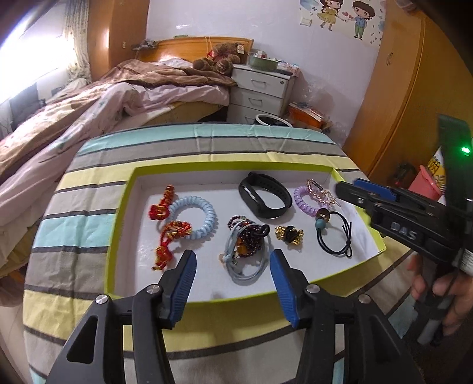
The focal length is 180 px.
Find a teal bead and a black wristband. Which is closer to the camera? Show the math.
Teal bead: at (321, 223), depth: about 19.3 cm
Black wristband: at (265, 182), depth: about 22.5 cm
Depths: 19.3 < 22.5
Closer to the camera: teal bead
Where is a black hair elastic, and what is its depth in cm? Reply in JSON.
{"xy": [345, 251], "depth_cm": 17.8}
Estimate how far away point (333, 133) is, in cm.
138.6
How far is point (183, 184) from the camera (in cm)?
21.5
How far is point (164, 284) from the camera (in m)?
0.08
